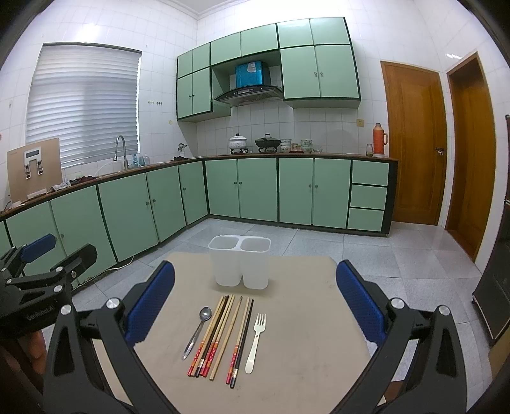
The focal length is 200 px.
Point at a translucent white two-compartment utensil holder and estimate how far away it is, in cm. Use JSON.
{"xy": [236, 256], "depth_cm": 45.9}
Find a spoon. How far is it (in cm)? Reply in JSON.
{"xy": [206, 312], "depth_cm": 39.7}
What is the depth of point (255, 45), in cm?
164.3
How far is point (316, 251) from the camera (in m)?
1.58
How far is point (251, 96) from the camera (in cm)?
200.3
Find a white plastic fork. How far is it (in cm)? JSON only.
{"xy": [259, 326], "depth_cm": 36.0}
